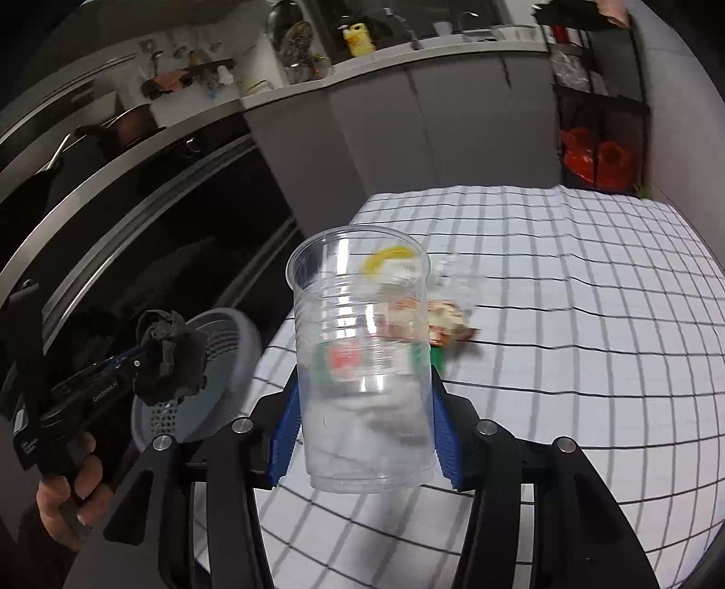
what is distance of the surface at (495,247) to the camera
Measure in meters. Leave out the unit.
0.337
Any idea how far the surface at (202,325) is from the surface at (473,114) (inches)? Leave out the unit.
42.4
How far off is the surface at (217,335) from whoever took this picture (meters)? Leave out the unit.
0.442
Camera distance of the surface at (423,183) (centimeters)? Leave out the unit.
109.4
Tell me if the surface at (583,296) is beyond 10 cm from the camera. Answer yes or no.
Yes
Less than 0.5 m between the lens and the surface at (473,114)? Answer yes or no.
No
